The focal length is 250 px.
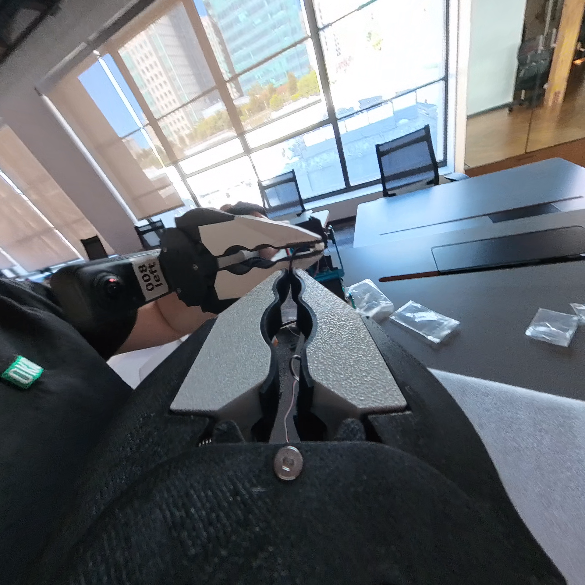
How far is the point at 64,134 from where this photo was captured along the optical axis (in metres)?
3.599

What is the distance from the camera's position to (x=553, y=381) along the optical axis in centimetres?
29.3

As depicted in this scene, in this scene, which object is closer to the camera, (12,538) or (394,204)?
(12,538)

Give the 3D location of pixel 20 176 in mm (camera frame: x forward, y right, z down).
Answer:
(4314, -4779, -2032)

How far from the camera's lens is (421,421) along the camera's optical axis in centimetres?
6.1

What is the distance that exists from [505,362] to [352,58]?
3453 mm

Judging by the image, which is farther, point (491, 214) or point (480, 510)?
point (491, 214)

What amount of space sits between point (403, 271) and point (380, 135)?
316.7cm

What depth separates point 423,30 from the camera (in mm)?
2375

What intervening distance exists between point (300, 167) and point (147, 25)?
7.434ft

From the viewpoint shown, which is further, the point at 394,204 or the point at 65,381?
the point at 394,204

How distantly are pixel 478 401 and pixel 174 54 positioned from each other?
4271 millimetres

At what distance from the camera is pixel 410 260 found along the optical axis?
56.8 centimetres

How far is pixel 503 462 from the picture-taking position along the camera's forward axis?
25.1 centimetres

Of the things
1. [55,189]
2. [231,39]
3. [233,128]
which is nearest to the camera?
[231,39]

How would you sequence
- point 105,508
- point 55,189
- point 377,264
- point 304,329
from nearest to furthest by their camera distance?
1. point 105,508
2. point 304,329
3. point 377,264
4. point 55,189

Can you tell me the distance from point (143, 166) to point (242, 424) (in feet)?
16.008

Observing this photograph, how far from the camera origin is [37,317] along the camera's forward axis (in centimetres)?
28.9

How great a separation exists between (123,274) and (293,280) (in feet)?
0.491

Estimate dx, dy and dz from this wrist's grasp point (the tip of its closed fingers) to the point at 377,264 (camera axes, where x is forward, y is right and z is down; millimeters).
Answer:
(446, 210, -54)

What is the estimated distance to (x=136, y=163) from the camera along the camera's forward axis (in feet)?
12.614

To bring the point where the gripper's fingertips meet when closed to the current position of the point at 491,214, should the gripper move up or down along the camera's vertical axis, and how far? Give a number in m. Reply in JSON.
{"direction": "up", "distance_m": 0.391}

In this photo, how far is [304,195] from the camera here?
3649 mm

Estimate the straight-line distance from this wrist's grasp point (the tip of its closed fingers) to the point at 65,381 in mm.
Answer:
307

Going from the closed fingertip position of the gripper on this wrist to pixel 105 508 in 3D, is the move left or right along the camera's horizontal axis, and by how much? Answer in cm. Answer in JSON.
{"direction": "left", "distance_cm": 3.4}

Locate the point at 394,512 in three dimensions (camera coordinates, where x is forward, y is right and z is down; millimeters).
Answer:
(44, 18, 39)

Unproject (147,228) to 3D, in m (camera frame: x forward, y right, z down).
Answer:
(2.843, -1.675, -0.746)
